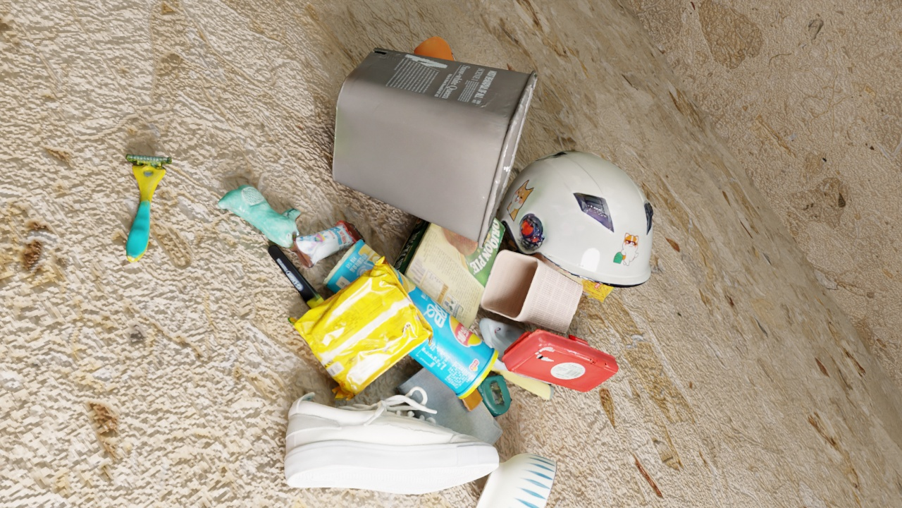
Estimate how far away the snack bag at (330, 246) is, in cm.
77.5
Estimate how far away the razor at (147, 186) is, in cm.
62.9
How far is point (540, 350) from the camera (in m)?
0.874
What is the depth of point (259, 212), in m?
0.715
